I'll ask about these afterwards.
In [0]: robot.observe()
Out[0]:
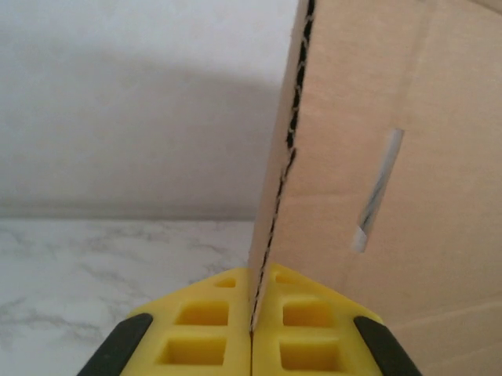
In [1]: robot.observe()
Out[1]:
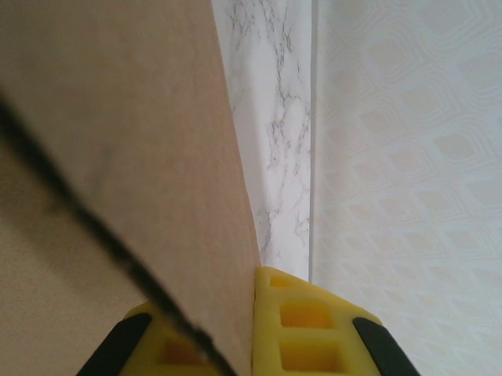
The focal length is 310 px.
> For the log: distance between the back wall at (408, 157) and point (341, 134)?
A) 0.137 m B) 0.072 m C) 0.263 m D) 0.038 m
B
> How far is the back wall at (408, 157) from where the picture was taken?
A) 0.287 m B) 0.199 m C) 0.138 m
A
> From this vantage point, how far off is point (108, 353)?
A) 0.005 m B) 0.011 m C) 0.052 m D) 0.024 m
C
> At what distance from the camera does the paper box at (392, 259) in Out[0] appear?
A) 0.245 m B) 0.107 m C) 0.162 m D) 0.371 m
C
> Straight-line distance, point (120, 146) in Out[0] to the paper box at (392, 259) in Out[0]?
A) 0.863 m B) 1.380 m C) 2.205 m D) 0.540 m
D
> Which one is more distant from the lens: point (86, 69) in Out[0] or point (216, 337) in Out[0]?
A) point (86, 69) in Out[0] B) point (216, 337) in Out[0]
A
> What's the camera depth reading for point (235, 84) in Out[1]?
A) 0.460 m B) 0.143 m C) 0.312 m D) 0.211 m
D
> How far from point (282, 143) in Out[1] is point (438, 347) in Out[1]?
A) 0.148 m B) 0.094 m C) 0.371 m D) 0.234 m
C
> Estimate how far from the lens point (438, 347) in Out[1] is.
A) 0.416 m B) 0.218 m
A
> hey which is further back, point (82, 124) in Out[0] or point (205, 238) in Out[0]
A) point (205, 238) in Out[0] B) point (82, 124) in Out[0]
A
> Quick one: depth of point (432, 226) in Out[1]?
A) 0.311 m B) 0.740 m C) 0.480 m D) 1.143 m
A
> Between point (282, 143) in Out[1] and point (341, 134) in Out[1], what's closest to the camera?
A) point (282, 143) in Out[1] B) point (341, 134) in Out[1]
A
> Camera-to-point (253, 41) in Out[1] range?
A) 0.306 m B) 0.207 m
B
